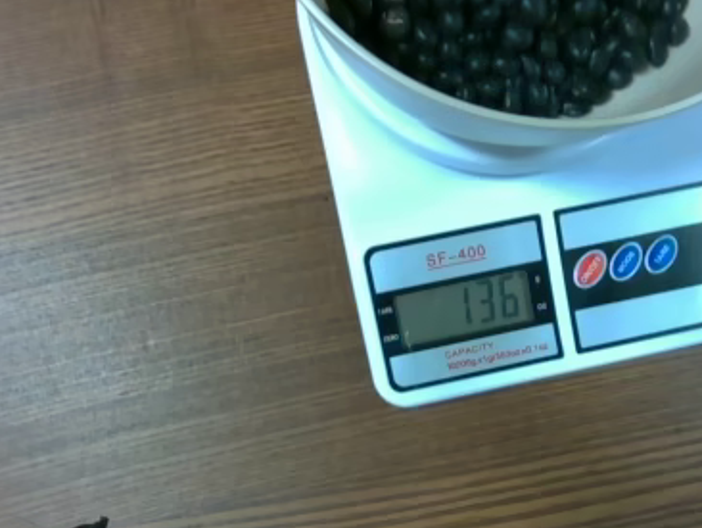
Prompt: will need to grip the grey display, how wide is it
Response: 20mm

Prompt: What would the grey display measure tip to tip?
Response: 50mm

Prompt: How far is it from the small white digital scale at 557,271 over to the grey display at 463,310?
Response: 39mm

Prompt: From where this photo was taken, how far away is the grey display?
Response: 236mm

